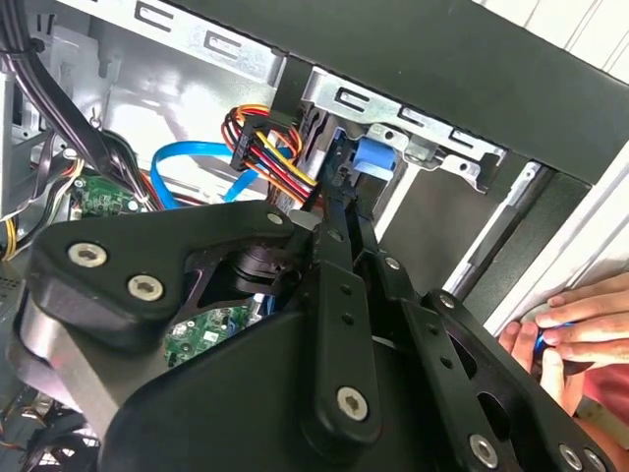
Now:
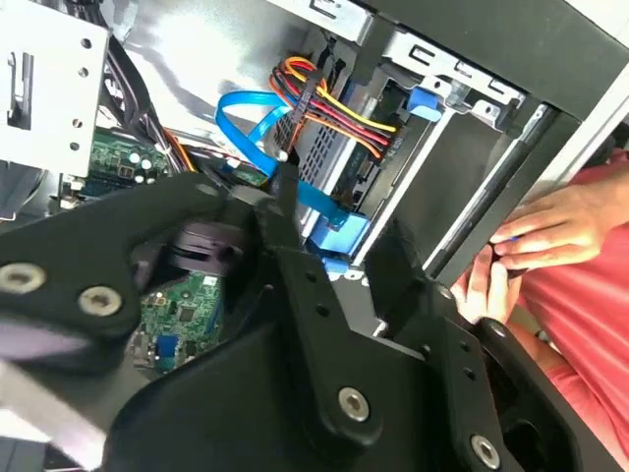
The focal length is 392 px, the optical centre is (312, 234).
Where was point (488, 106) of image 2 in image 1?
[463, 162]
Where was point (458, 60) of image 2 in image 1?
[401, 106]
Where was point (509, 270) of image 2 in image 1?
[566, 361]
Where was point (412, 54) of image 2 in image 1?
[339, 98]
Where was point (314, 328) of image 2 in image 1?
on the gripper
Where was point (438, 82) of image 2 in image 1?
[390, 131]
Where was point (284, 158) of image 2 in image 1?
hidden
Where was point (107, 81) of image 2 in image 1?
[68, 128]
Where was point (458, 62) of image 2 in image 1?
[402, 108]
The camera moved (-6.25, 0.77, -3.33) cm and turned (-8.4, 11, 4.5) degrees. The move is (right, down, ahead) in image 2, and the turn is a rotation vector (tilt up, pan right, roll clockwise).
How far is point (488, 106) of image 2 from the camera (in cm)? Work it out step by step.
Match in image 1: (463, 162)
Lens distortion: small
With the camera's turn undone = (463, 162) rotated by (8.4, -11, -4.5) degrees = (378, 97)
Disparity in x = 378 - 488 = -110 px
Pixels from centre = 378 - 312 = 66 px
Depth = (focal length * move right - pixels from centre * move ahead) / disparity = (392 * (-6.25) - 66 * (-3.33)) / (-110) = (-2450 - (-219.78)) / (-110) = -2230.22 / (-110) = 20.3 cm
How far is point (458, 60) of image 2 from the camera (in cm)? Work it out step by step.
Match in image 1: (401, 106)
Lens distortion: small
With the camera's turn undone = (401, 106) rotated by (8.4, -11, -4.5) degrees = (314, 38)
Disparity in x = 314 - 458 = -144 px
Pixels from centre = 314 - 312 = 2 px
Depth = (focal length * move right - pixels from centre * move ahead) / disparity = (392 * (-6.25) - 2 * (-3.33)) / (-144) = (-2450 - (-6.66)) / (-144) = -2443.34 / (-144) = 17.0 cm
